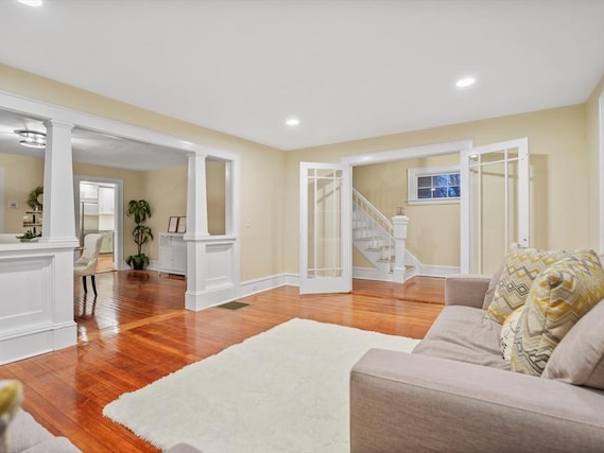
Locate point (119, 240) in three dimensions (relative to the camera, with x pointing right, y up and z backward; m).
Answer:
(-4.39, -0.33, -7.49)

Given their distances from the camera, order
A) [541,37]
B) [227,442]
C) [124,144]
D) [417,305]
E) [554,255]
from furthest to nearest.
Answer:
[124,144]
[417,305]
[541,37]
[554,255]
[227,442]

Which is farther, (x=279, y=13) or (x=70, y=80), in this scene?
(x=70, y=80)

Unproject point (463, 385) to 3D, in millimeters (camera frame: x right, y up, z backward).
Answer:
(474, -470, -974)

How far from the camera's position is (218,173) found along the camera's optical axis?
20.8 ft

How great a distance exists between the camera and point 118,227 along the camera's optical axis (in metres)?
7.50

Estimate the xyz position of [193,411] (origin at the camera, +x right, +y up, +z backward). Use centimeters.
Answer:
(-64, -108, -185)

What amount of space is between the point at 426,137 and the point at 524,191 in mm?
1445

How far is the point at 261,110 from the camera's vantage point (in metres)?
3.77

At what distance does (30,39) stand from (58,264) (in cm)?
183

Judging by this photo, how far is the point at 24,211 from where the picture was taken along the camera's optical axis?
19.8 ft

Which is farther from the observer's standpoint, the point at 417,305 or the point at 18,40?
the point at 417,305

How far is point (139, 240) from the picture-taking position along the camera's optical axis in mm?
7742

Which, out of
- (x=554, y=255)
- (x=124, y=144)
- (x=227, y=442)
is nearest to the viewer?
(x=227, y=442)

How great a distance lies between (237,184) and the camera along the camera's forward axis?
4858 millimetres

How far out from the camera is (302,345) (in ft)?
9.53

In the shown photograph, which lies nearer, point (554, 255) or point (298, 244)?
point (554, 255)

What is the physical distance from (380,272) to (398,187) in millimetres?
1939

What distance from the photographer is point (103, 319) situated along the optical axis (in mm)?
3646

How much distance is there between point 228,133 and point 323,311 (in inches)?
112

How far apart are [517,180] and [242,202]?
11.9ft

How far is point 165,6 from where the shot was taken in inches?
76.0

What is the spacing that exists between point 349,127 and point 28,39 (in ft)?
11.6
